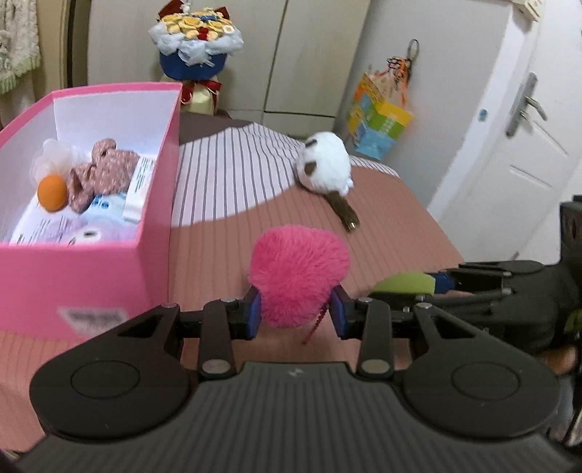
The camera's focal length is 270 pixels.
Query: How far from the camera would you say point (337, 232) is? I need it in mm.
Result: about 320 mm
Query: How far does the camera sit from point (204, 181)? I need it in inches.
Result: about 12.9 in
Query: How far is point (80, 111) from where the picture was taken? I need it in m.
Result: about 0.261 m
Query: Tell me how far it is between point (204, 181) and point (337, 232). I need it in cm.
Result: about 17.7 cm
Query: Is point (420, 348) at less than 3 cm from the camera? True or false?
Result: false
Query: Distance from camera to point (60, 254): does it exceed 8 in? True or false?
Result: false
